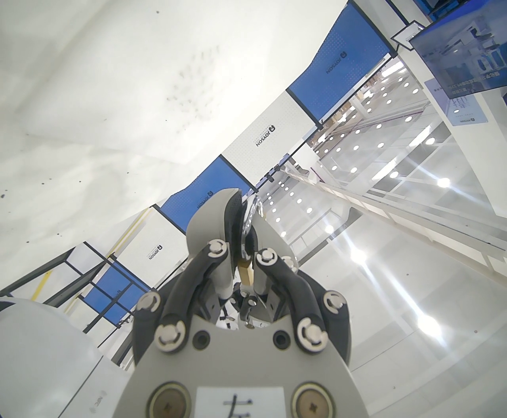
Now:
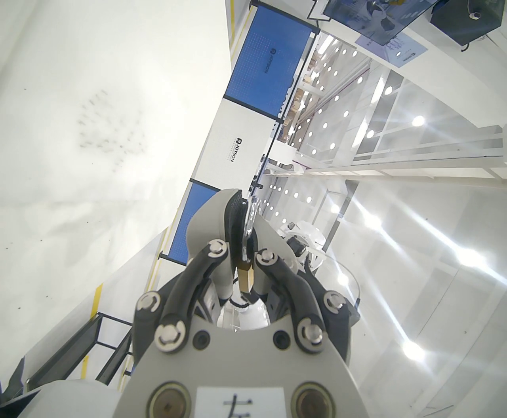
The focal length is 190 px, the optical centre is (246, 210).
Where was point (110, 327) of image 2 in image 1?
[83, 251]
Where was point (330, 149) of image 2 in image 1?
[350, 172]
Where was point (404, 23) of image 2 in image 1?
[481, 87]
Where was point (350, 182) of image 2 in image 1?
[354, 211]
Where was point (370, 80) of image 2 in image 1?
[418, 124]
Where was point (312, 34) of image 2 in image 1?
[387, 55]
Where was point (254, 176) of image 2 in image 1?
[271, 169]
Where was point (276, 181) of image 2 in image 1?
[287, 180]
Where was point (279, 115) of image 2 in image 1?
[320, 120]
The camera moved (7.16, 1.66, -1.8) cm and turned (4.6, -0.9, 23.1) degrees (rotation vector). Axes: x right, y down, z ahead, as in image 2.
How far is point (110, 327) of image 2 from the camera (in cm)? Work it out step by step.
Same point in image 1: (83, 251)
Lens distortion: too large to triangulate
Depth ≈ 258.2 cm
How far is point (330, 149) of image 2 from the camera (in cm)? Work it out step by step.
Same point in image 1: (350, 172)
Lens distortion: small
Without the rotation = (350, 172) rotated by (-4.6, 0.9, -23.1) degrees = (332, 149)
Parallax in x = 332 - 330 = 2 px, too small to triangulate
Depth ≈ 804.0 cm
